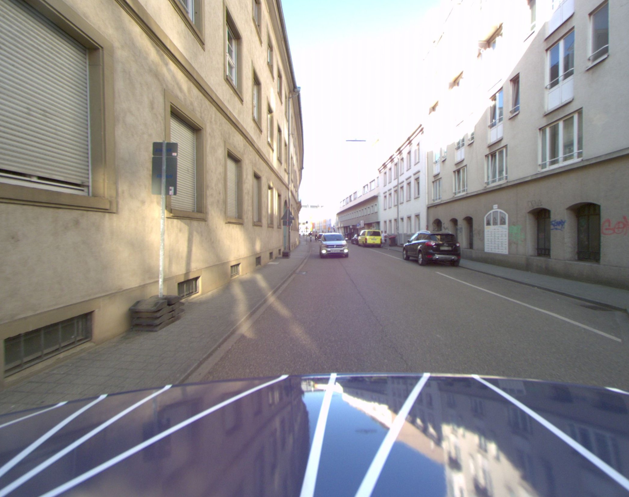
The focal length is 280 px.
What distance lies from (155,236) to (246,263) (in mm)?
5125

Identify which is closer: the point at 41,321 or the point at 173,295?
the point at 41,321

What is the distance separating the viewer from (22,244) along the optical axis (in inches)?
120

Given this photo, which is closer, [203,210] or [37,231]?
[37,231]

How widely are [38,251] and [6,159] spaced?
984mm

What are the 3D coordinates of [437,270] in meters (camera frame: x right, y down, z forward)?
(5.41, 0.97, 11.70)

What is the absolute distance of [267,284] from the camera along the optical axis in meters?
8.97

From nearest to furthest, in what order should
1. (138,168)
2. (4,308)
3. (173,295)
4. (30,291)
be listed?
(4,308), (30,291), (138,168), (173,295)

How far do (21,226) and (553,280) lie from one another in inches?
484

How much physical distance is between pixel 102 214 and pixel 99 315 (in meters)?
1.37

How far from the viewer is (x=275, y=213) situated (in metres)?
16.1

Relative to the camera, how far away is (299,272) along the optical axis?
12.3 m

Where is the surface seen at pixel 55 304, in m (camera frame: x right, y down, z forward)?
(-2.94, 0.63, 3.42)

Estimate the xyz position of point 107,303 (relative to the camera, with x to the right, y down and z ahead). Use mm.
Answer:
(-2877, 758, 4122)

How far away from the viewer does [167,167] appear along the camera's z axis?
4716 mm

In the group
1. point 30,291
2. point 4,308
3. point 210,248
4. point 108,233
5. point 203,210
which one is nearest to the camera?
point 4,308

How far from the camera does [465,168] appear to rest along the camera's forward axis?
14.5m

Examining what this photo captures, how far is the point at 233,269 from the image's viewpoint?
922 cm

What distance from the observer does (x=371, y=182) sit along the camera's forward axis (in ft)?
132

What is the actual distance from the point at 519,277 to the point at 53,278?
40.0ft

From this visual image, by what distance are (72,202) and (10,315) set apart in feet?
4.97

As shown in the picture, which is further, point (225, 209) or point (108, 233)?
point (225, 209)

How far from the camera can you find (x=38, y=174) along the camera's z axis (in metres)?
3.36
